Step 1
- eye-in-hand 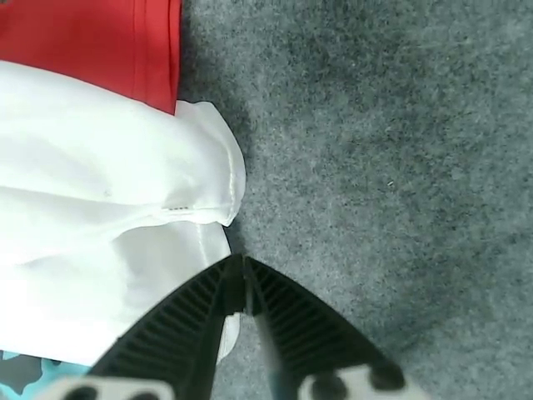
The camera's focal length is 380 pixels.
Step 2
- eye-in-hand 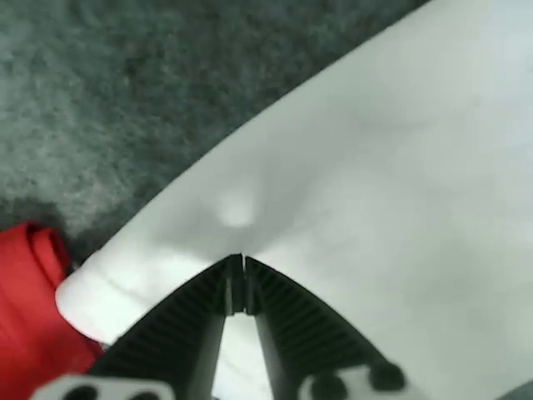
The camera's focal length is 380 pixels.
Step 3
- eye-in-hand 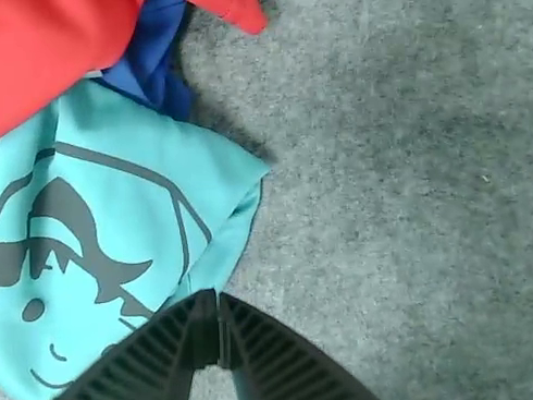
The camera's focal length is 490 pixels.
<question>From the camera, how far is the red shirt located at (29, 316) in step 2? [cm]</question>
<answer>11.7 centimetres.</answer>
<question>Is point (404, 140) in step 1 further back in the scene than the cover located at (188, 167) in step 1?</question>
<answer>Yes.</answer>
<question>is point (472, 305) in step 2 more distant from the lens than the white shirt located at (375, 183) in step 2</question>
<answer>Yes.</answer>
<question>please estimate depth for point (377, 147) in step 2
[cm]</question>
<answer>11.7 centimetres.</answer>
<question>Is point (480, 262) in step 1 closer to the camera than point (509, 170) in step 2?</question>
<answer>No.</answer>
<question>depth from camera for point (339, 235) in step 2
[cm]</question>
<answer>13.2 centimetres.</answer>
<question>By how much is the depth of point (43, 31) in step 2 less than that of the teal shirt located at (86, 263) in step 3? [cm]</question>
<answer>11.1 centimetres.</answer>
